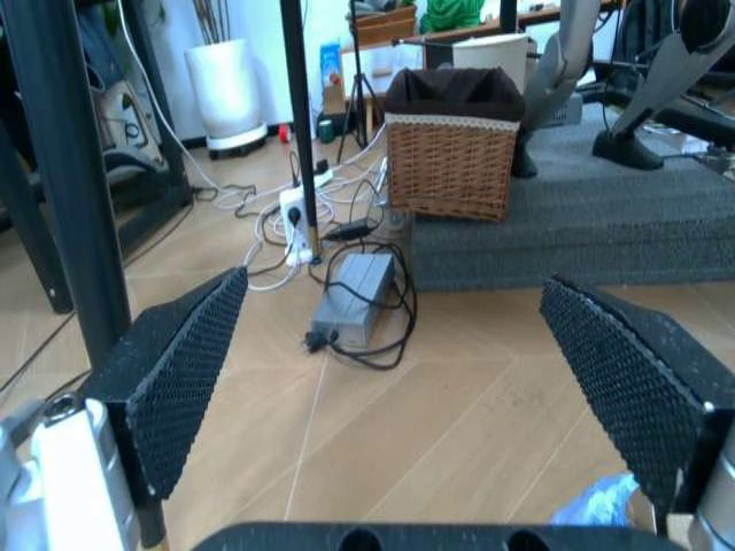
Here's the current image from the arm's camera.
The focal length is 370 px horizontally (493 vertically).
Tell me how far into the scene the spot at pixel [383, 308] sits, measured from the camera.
Its depth is about 86.9 cm.

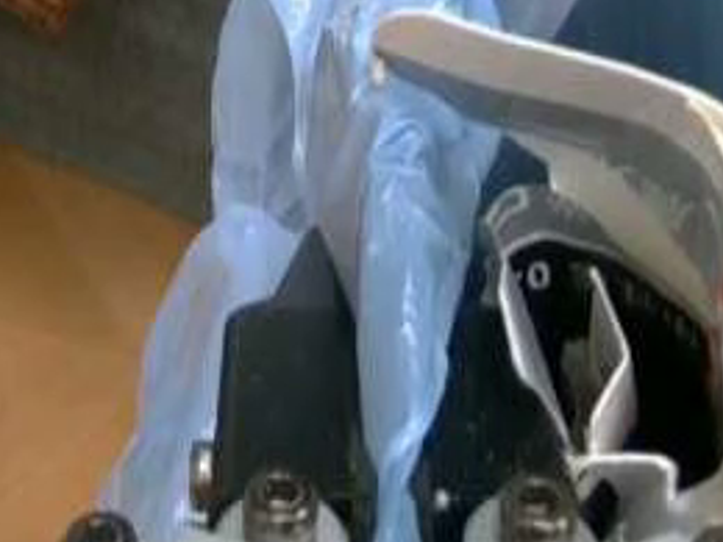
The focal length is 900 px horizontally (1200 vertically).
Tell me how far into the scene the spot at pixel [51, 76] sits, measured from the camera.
Its depth is about 105.3 cm.

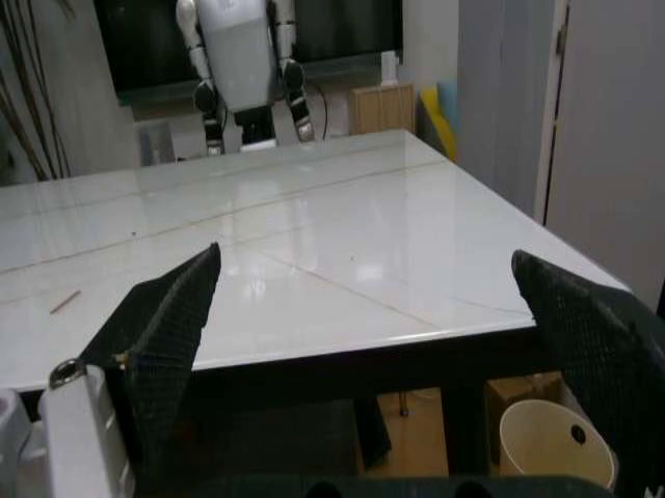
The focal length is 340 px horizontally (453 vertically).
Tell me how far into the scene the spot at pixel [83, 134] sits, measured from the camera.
Its depth is about 246.9 cm.

